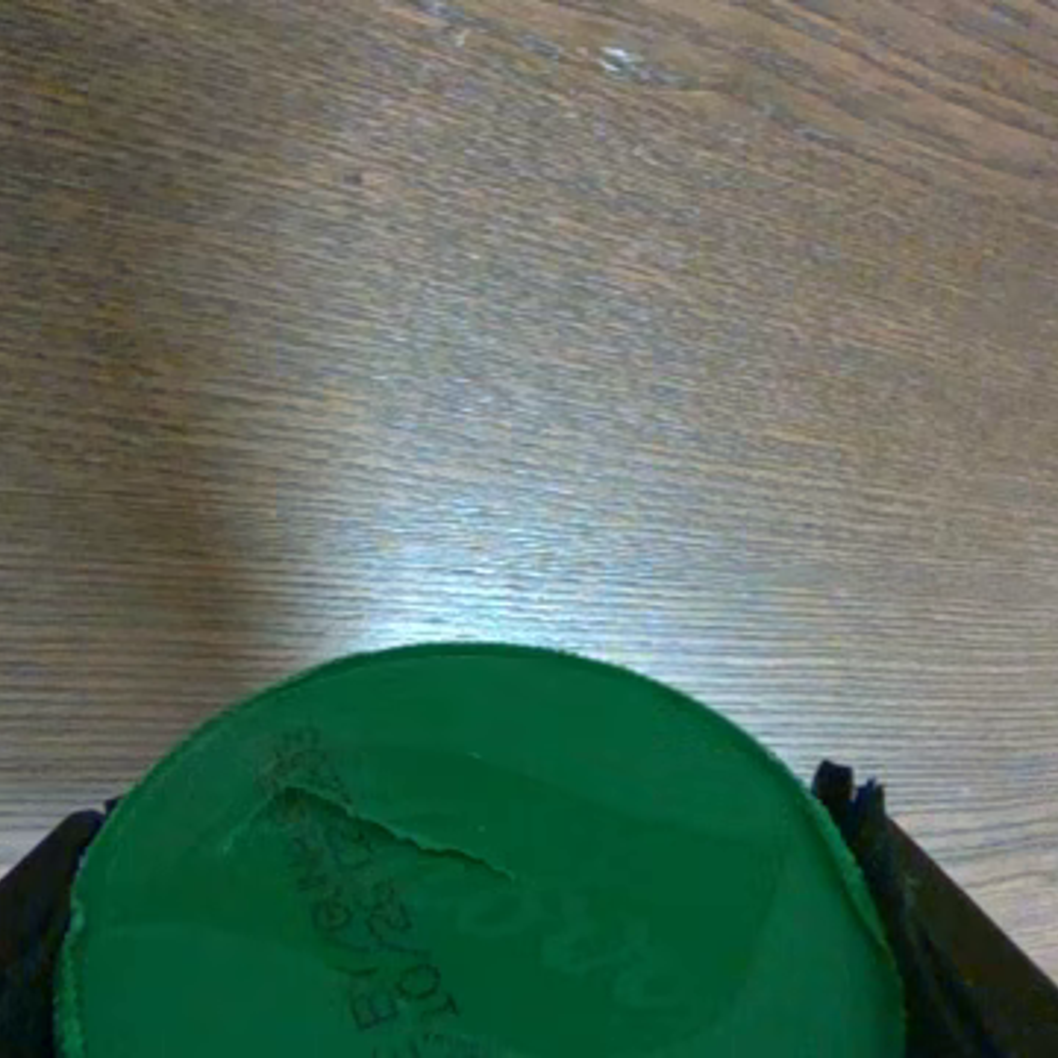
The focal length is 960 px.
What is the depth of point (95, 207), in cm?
12.8
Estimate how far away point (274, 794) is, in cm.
7.5
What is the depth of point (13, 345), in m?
0.13
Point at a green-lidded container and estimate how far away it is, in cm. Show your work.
Position in the image: (480, 853)
Edge pixels: (89, 850), (847, 850)
Apparent size = 847 - 89 = 758 px
Real size ≈ 6.0 cm
Distance from the camera = focal length × real size / apparent size = 960 × 6.0 / 758 = 7.6 cm
